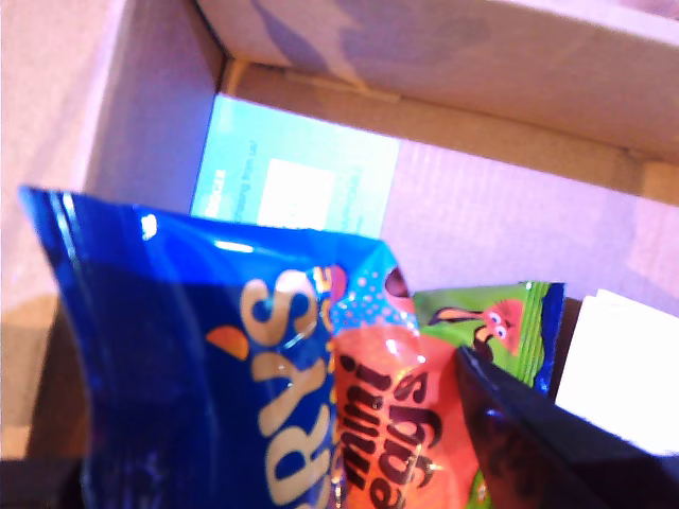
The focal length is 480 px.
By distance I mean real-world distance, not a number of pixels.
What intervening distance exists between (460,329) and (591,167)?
7.7cm

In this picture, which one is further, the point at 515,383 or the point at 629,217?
the point at 629,217

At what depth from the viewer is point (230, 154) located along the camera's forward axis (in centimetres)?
15.8

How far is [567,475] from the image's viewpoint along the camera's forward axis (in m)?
0.08

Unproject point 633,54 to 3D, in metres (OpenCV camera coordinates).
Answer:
(0.061, -0.044, 0.102)

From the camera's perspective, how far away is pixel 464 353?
0.12 m

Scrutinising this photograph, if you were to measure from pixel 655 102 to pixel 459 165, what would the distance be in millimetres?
57

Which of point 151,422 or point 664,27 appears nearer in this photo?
point 151,422

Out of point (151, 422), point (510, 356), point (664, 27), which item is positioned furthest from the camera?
point (510, 356)

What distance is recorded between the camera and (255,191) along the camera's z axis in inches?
6.24

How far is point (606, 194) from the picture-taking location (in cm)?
16.2

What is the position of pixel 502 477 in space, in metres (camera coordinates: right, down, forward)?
(0.033, 0.046, 0.102)

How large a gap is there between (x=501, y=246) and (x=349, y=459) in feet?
0.28

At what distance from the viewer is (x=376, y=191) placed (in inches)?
6.30

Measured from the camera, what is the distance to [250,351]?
0.251ft

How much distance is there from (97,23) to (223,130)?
6.2cm

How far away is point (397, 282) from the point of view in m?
0.12
